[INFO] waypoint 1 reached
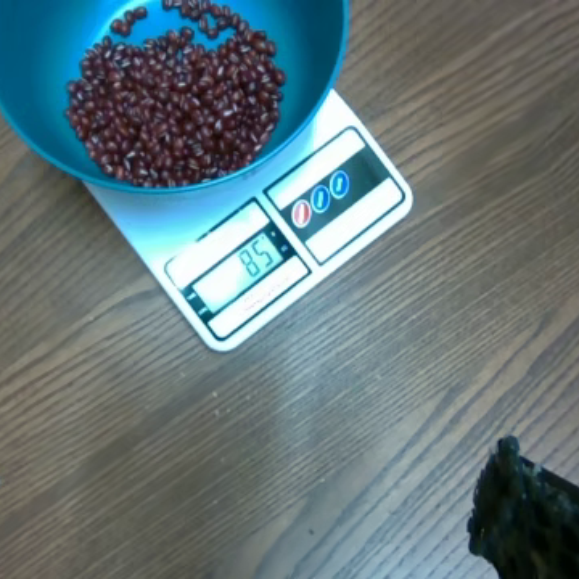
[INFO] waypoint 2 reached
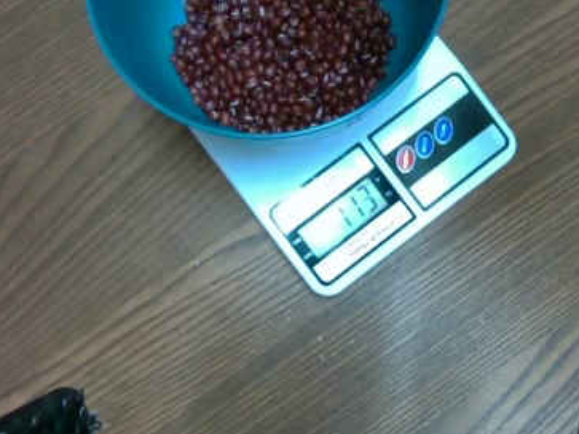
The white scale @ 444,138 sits 24 cm from the gripper's fingertips.
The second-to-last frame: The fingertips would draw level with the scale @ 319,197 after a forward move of 23 cm.
